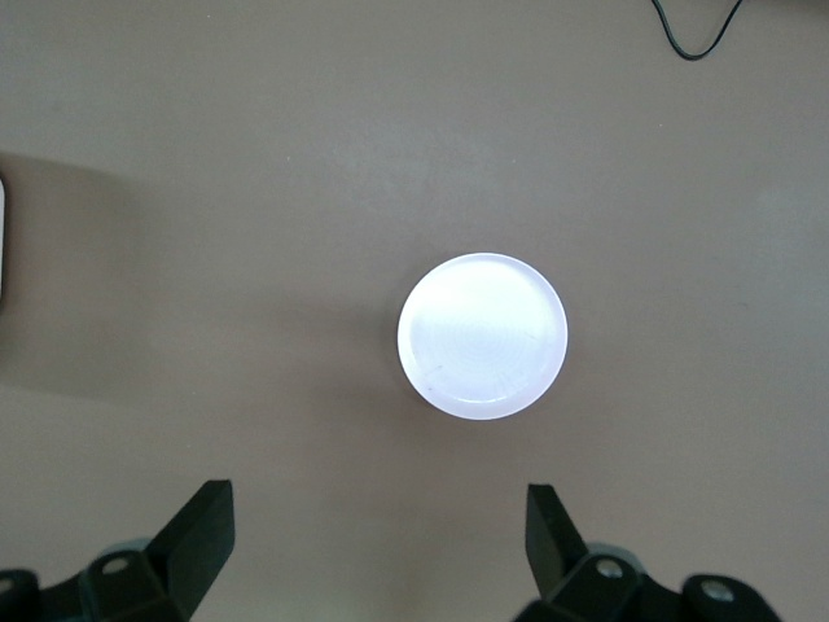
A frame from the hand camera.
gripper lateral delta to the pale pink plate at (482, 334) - Right 3.4 inches.
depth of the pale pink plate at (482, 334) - 21.9 inches.
